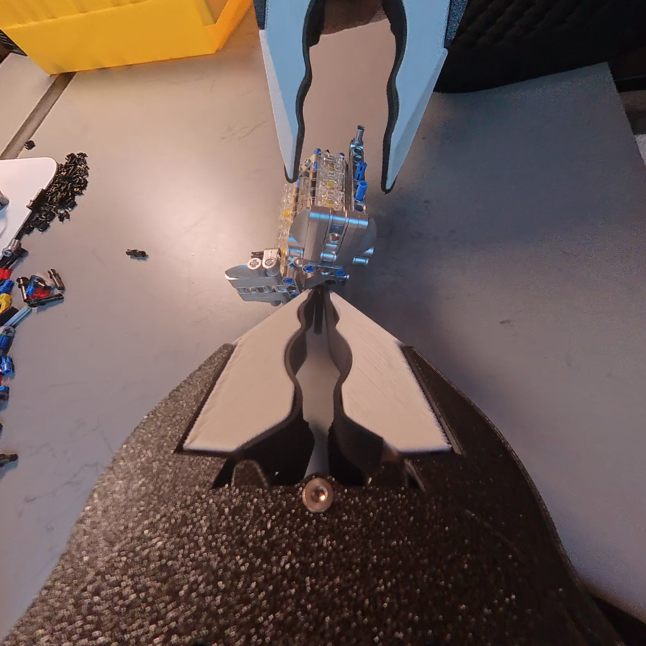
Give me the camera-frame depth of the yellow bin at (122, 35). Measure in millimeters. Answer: About 311 mm.
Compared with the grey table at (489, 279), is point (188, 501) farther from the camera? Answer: No.
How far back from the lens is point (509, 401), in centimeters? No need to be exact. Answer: About 14 cm.
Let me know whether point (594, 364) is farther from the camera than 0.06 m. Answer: Yes.
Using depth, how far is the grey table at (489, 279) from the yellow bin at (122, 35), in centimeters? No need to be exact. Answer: About 47 cm.
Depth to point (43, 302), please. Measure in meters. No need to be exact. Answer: About 0.22 m.
